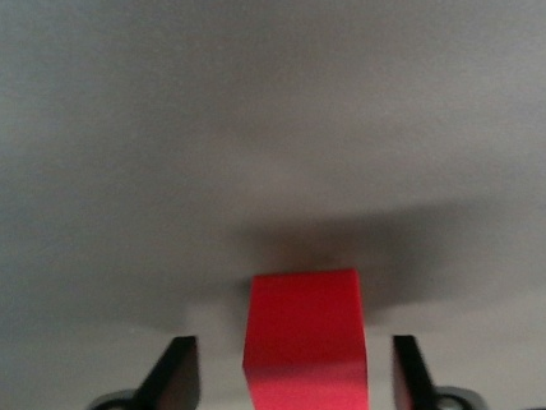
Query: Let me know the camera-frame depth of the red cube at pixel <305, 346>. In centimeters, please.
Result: 14.9 cm.
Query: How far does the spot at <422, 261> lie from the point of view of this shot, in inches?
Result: 6.4 in.
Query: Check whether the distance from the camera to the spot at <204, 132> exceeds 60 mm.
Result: Yes.
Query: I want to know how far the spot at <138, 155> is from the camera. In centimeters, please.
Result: 14.1 cm.
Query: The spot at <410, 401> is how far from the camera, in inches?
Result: 4.7 in.
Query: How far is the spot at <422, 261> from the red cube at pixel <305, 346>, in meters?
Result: 0.048 m.
